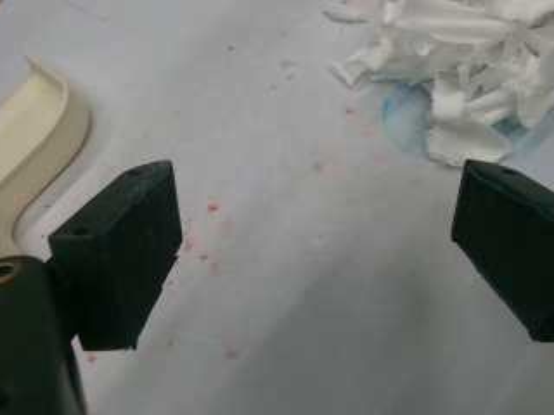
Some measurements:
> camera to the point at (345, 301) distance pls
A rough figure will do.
Its depth is about 12 centimetres.
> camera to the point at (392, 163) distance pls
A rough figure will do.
Its depth is about 14 centimetres.
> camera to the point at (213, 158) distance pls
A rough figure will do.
Its depth is about 17 centimetres.
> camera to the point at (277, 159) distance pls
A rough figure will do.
Its depth is about 16 centimetres.
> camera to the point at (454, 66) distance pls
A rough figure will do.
Its depth is about 13 centimetres.
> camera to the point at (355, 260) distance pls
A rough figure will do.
Its depth is about 13 centimetres.
